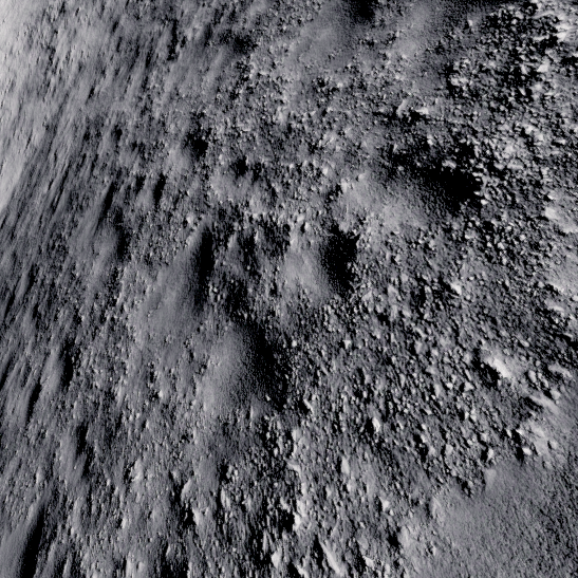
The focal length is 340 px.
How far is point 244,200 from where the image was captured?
13.8 ft

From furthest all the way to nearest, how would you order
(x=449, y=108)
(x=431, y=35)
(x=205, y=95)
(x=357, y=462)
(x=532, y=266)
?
1. (x=205, y=95)
2. (x=431, y=35)
3. (x=449, y=108)
4. (x=357, y=462)
5. (x=532, y=266)

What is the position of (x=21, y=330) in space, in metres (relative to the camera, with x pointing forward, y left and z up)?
(7.28, 5.75, -0.88)

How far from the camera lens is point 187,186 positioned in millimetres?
5190

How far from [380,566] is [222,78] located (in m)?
6.79

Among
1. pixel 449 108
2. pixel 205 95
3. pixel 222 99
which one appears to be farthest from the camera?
pixel 205 95

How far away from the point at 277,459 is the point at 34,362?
5812mm

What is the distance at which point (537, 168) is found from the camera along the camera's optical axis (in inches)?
91.0

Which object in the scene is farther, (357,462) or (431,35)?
(431,35)

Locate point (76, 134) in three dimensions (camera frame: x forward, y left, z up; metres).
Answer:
(10.52, 6.75, 4.91)

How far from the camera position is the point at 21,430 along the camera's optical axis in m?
5.56

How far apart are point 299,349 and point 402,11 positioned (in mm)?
3941

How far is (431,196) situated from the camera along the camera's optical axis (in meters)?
2.71

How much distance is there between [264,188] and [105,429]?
3543 mm

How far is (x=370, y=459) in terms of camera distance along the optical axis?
2.31 meters

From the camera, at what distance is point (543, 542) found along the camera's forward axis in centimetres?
171

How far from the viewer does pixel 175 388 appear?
3.72 m

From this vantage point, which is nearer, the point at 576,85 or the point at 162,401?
the point at 576,85

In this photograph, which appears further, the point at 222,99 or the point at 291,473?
the point at 222,99

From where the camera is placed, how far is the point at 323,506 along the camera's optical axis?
2.38 meters

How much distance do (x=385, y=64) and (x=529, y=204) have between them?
2.35 m

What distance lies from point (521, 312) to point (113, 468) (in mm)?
4259

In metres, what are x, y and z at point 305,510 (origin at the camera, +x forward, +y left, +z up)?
(2.44, -0.12, -1.56)
